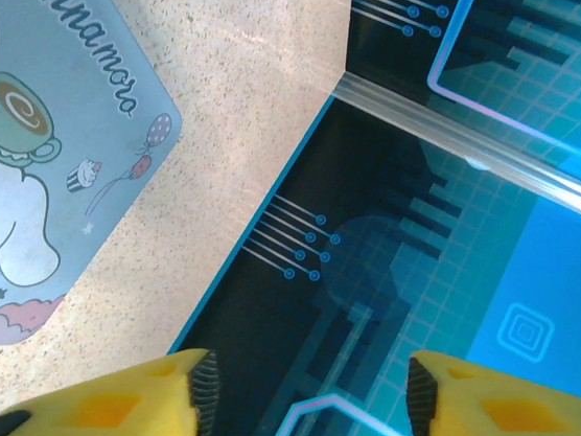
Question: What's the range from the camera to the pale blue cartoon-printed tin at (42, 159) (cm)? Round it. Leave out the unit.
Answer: 14

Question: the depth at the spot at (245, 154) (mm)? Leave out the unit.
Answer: 508

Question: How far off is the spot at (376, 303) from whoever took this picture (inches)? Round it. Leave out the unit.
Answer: 27

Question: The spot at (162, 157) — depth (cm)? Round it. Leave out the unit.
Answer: 21

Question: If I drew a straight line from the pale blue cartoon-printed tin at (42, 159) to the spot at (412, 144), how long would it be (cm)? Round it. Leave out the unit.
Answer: 70

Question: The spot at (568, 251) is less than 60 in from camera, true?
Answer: yep

